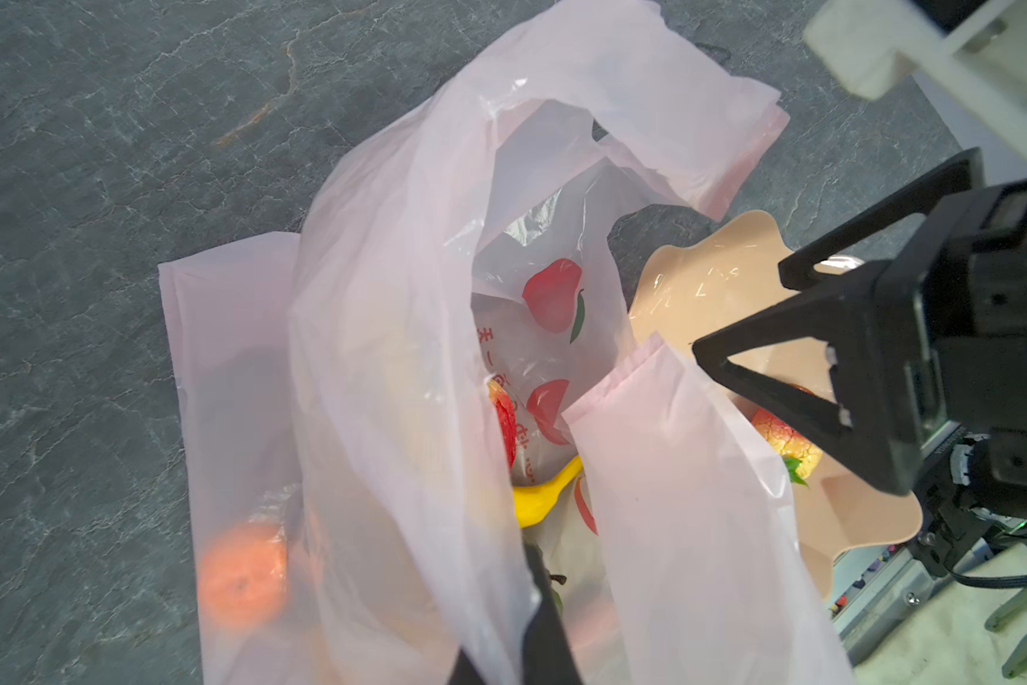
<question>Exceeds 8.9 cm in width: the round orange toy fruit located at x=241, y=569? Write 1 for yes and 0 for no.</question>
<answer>0</answer>
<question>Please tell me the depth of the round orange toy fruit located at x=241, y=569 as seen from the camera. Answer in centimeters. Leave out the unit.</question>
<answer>26.6</answer>
